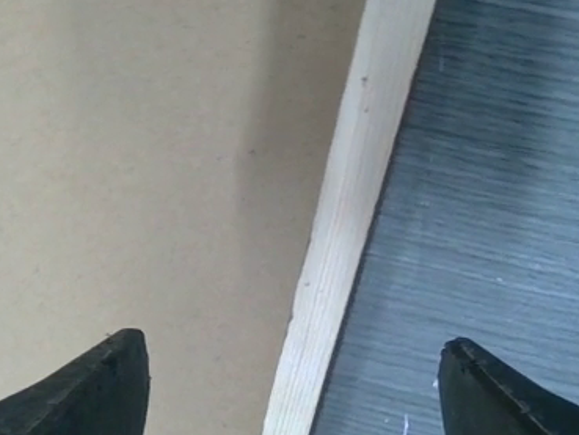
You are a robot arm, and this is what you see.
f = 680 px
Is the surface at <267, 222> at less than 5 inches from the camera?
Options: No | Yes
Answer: No
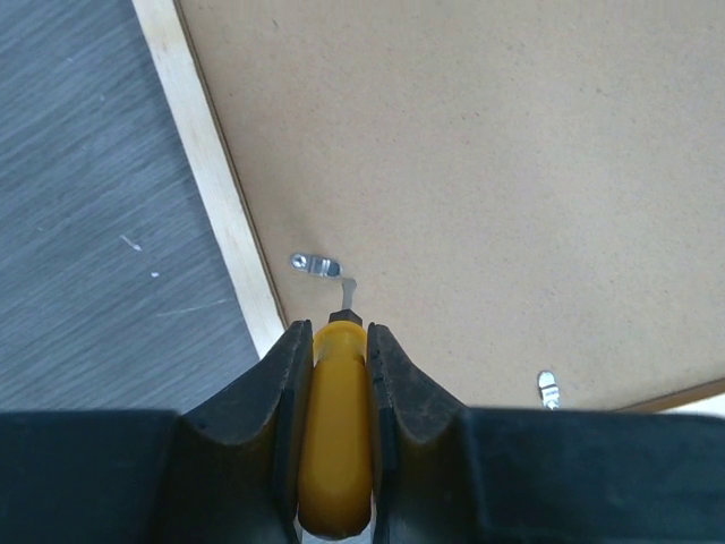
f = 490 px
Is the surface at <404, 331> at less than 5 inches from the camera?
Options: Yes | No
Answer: No
